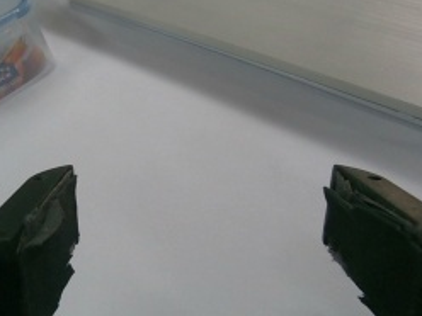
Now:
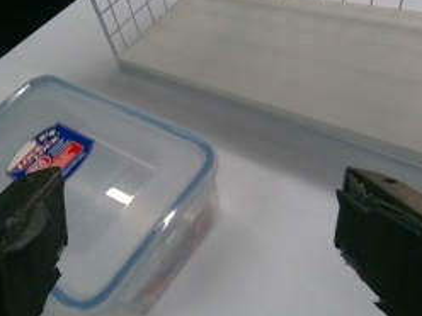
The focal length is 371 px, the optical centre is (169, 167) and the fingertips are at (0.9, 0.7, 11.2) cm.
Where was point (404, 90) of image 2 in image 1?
[366, 34]
